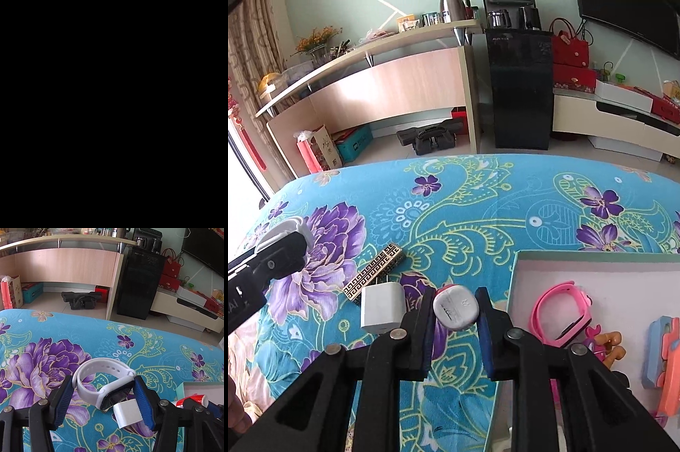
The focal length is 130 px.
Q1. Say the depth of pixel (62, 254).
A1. 102 cm.

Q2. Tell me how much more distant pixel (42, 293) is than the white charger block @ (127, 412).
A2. 123 cm.

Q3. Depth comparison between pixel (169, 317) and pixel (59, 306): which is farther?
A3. Pixel (169, 317).

